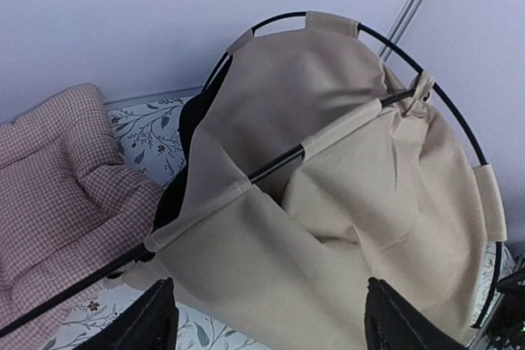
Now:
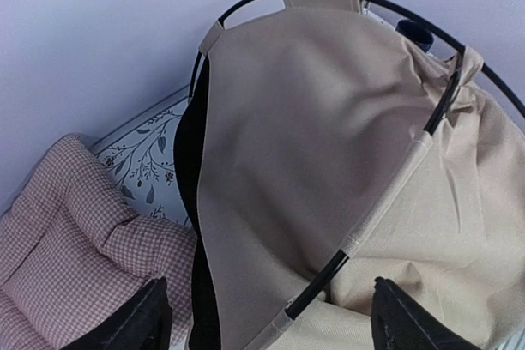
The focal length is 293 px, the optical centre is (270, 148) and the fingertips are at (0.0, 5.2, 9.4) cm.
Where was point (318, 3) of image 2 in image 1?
[329, 27]
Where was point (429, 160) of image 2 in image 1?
[378, 123]
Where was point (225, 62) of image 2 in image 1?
[246, 58]
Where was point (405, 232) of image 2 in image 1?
[349, 167]
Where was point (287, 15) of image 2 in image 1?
[304, 32]
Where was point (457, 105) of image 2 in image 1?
[412, 113]
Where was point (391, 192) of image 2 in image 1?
[341, 123]
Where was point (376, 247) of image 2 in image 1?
[324, 167]
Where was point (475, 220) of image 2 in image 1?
[411, 189]
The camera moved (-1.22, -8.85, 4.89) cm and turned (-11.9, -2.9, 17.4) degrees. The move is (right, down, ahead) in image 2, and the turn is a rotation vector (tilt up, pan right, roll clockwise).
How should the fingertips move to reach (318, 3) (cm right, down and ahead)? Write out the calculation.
In image 1: (329, 27)
Lens distortion: noticeable, but triangulation still works here
Without the rotation = (329, 27) rotated by (11.9, 2.9, -17.4) degrees = (298, -70)
Parallax in y = -70 − 3 = -73 px
Pixels from centre = -70 − 148 = -218 px
Depth = (focal length × move down − pixels from centre × move ahead) ÷ parallax = (293 × (-8.85) − (-218) × 4.89) ÷ (-73) = (-2593.05 − (-1066.02)) ÷ (-73) = -1527.03 ÷ (-73) = 20.9 cm
Right of the camera ≈ 3.8 cm
Down from the camera ≈ -11.5 cm
From the fingertips = (right, down, depth) − fingertips = (3.8, -11.5, 20.9) − (0.0, 5.2, 9.4) = (3.8, -16.7, 11.5) cm
Would the fingertips close on that exact spot? no
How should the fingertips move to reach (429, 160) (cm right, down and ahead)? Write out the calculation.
In image 1: (378, 123)
Lens distortion: noticeable, but triangulation still works here
Without the rotation = (378, 123) rotated by (11.9, 2.9, -17.4) degrees = (378, 23)
Parallax in y = 23 − 160 = -137 px
Pixels from centre = 23 − 148 = -125 px
Depth = (focal length × move down − pixels from centre × move ahead) ÷ parallax = (293 × (-8.85) − (-125) × 4.89) ÷ (-137) = (-2593.05 − (-611.25)) ÷ (-137) = -1981.8 ÷ (-137) = 14.5 cm
Right of the camera ≈ 8.8 cm
Down from the camera ≈ 0.7 cm
From the fingertips = (right, down, depth) − fingertips = (8.8, 0.7, 14.5) − (0.0, 5.2, 9.4) = (8.8, -4.5, 5.1) cm
Would the fingertips close on that exact spot? no
